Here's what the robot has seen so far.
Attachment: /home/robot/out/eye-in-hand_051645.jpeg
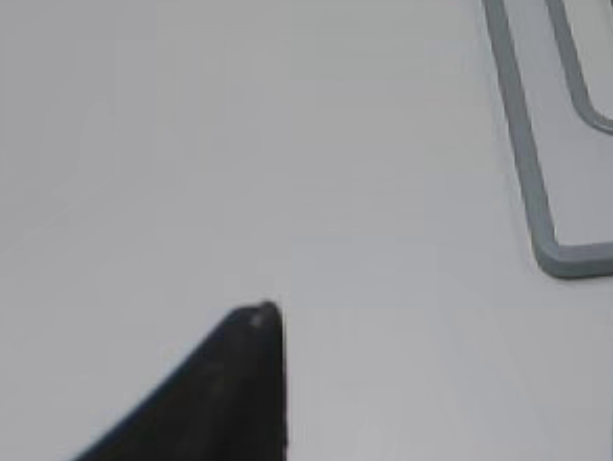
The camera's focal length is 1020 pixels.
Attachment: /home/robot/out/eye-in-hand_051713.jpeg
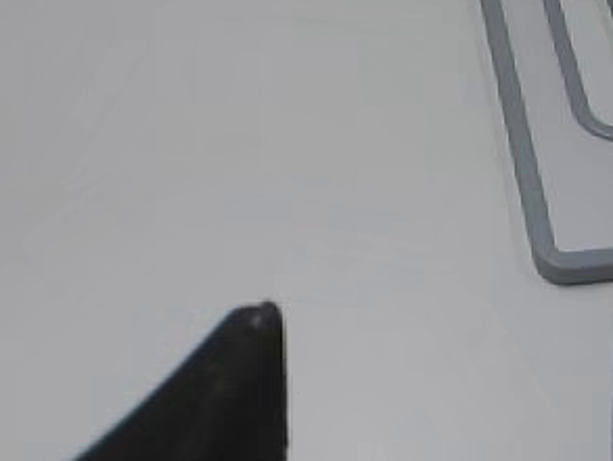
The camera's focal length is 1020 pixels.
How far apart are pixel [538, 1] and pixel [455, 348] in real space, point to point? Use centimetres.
17.6
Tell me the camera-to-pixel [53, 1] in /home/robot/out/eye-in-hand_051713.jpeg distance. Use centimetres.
49.4
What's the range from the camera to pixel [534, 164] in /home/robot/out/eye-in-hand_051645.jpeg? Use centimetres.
39.9
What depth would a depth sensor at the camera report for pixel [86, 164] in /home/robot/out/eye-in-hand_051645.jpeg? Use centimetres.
43.4
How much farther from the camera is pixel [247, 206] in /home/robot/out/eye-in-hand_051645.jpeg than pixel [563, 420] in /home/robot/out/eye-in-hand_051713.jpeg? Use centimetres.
6.3
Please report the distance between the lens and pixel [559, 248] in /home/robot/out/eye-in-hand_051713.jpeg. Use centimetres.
37.9
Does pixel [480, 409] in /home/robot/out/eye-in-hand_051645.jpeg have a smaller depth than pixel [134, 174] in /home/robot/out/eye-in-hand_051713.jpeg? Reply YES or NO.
YES
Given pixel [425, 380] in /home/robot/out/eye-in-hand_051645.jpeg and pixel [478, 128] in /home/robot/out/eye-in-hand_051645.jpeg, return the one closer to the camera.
pixel [425, 380] in /home/robot/out/eye-in-hand_051645.jpeg
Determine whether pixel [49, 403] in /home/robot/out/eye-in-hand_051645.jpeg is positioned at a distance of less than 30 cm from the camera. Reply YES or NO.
NO
